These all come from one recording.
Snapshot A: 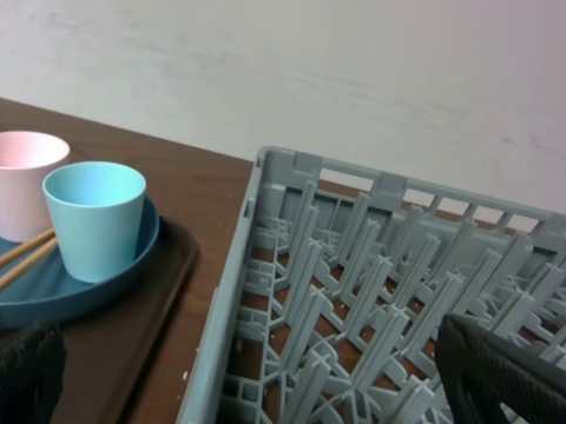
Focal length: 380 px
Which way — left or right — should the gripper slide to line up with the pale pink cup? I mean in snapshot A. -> left
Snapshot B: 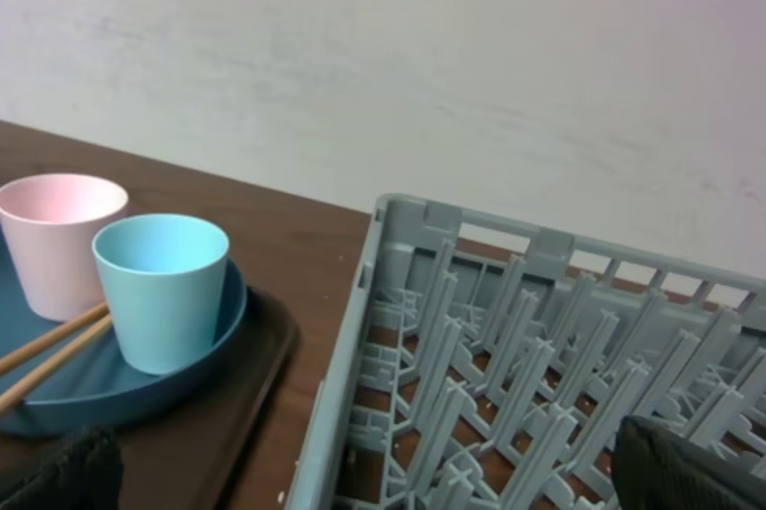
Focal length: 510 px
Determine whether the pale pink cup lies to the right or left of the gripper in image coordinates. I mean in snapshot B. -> left
